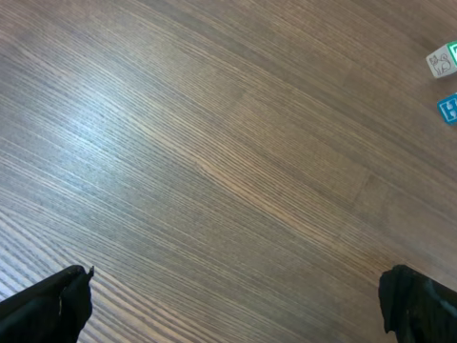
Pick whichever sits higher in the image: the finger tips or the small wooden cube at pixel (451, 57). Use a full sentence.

The small wooden cube at pixel (451, 57) is higher in the image.

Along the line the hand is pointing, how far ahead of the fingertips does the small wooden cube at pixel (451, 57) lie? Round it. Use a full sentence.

Counting only the direction the gripper points, the small wooden cube at pixel (451, 57) is ahead of the jaw tips by 12in.

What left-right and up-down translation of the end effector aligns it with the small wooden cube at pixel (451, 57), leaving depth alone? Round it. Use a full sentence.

Aligning the claw with the small wooden cube at pixel (451, 57) in the end effector's frame takes 10in to the right and 1in up.

